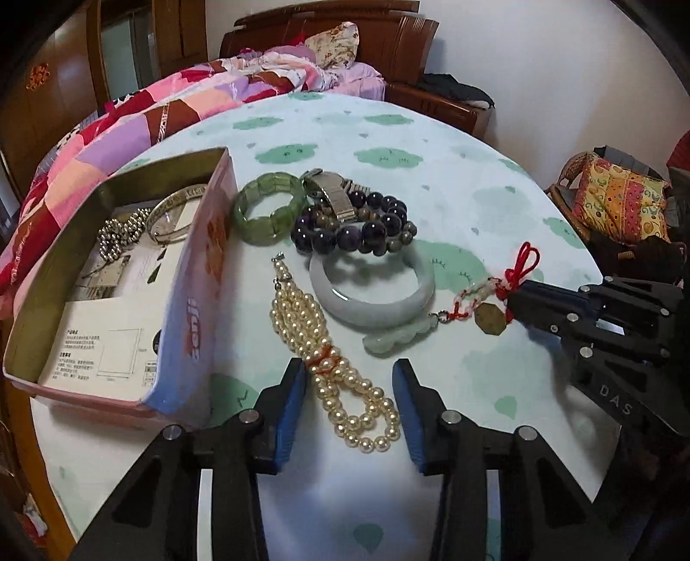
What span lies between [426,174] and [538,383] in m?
0.210

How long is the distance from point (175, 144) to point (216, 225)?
266 millimetres

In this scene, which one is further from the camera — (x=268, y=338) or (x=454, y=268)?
(x=454, y=268)

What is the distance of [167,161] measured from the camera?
0.168 metres

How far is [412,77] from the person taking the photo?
3.546ft

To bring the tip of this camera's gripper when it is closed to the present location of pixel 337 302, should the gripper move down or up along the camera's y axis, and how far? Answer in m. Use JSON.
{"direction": "up", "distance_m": 0.032}

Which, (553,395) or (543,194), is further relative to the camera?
(543,194)

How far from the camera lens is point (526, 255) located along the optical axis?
145 millimetres

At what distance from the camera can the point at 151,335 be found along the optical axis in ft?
0.404

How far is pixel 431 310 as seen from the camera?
0.149 m

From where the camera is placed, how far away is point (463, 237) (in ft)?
0.611

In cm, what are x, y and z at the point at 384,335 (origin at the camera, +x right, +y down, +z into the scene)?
(1.9, 2.0, 13.4)

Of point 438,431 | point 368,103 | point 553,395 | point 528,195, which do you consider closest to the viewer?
point 438,431

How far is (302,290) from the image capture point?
0.500 ft

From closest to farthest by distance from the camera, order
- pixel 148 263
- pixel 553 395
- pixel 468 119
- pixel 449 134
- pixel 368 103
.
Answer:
pixel 553 395, pixel 148 263, pixel 449 134, pixel 368 103, pixel 468 119

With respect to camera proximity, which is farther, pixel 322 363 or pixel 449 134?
pixel 449 134

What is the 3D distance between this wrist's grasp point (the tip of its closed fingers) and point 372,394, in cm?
2.1

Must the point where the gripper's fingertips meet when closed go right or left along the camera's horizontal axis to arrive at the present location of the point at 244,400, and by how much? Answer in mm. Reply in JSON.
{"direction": "left", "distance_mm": 49}

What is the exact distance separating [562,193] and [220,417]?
1.080 meters

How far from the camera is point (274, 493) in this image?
0.088 metres

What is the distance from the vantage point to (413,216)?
0.197 meters

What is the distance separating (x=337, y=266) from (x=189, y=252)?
0.089m

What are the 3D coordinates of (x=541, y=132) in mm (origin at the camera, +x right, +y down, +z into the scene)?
(1147, -977, 1019)

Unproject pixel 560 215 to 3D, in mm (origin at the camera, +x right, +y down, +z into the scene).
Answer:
(234, -90, 212)

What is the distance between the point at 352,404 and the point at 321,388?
0.016 meters

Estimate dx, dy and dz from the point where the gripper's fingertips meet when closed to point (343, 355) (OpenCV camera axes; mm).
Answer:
(-2, -6, 1)

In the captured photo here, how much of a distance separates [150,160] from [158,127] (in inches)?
21.38
